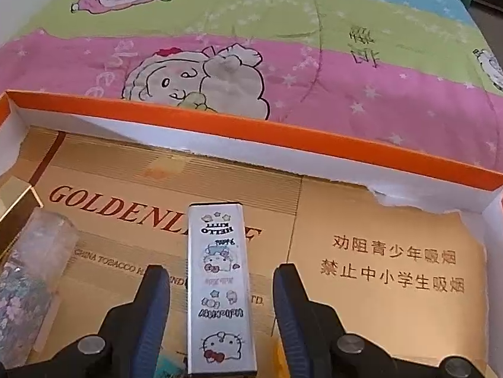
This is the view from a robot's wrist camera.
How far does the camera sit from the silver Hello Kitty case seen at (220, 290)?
around 13.7 centimeters
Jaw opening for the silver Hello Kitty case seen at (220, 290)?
around 2.4 centimeters
